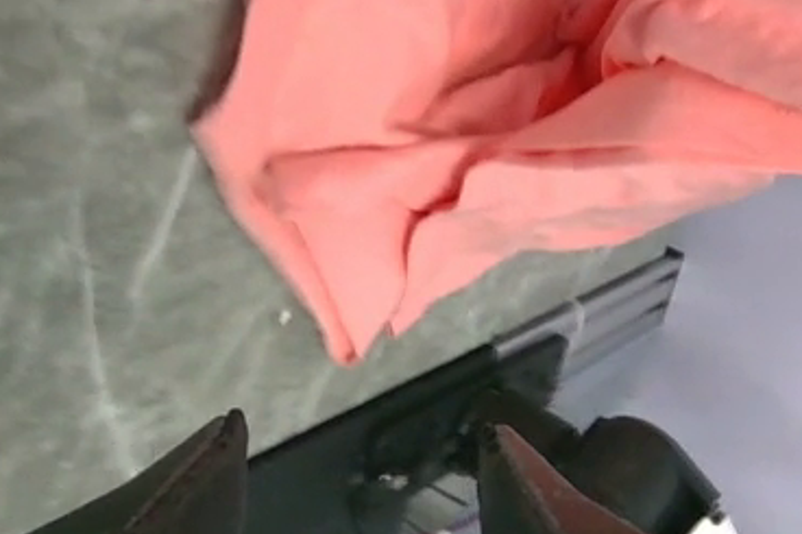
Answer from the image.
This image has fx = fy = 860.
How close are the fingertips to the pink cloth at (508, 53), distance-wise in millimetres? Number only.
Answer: 285
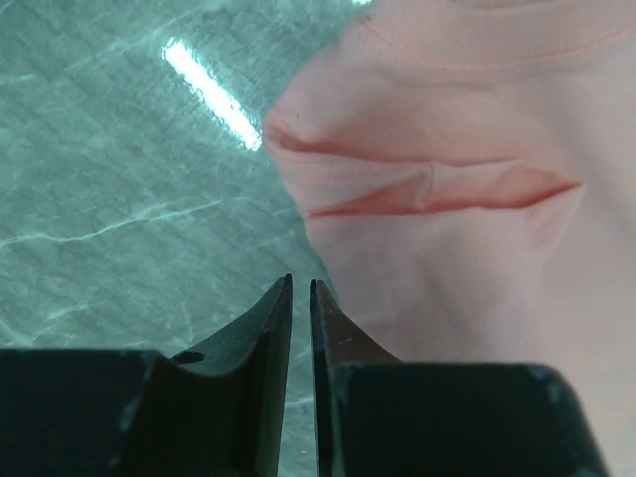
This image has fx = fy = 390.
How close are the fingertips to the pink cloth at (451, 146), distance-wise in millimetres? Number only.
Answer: 82
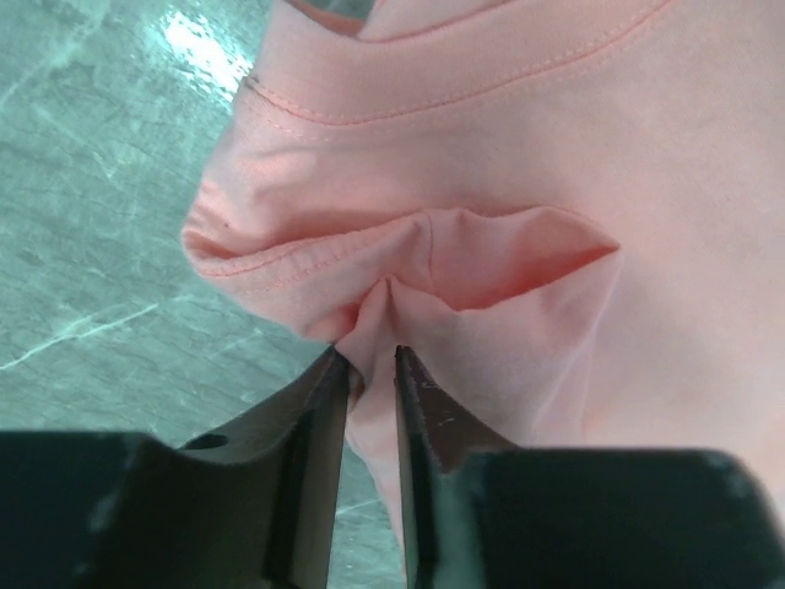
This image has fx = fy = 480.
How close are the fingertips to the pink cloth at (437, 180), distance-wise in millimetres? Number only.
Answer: 56
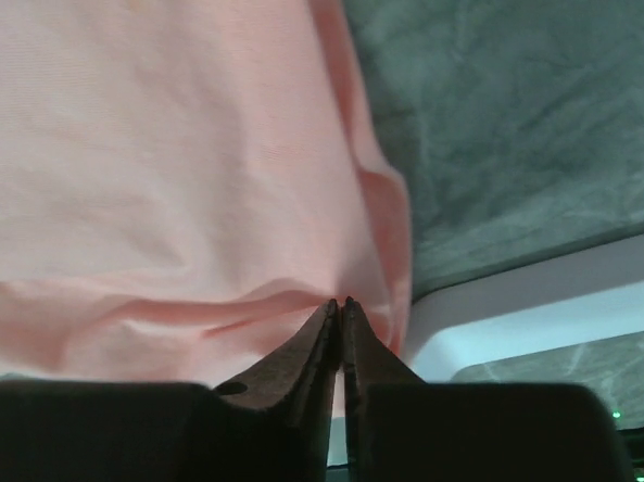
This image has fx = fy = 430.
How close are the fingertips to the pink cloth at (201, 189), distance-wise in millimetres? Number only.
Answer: 61
